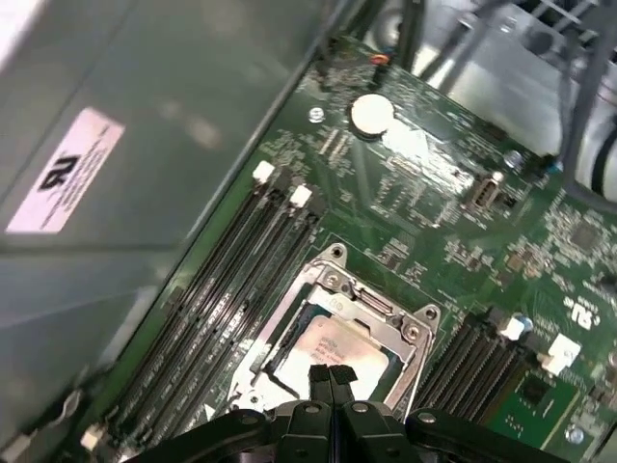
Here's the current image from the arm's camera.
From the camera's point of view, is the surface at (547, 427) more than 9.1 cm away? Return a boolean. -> True
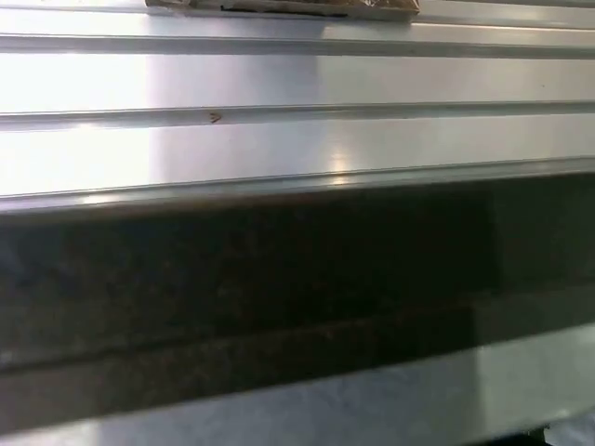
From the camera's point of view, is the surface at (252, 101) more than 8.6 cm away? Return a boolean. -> True
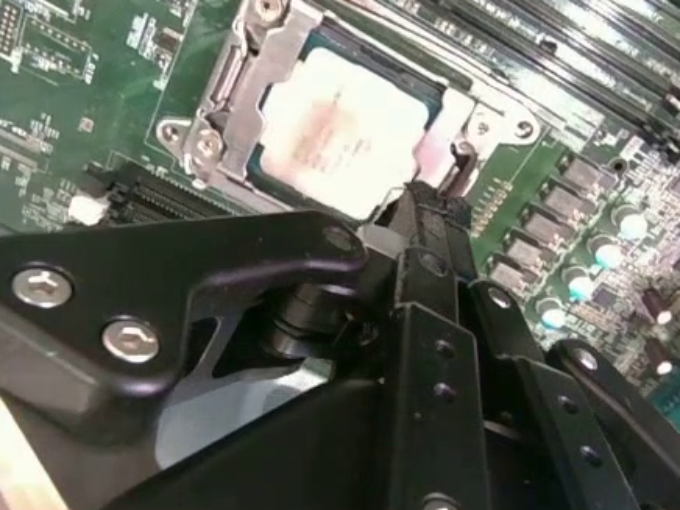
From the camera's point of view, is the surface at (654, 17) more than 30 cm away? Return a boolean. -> False
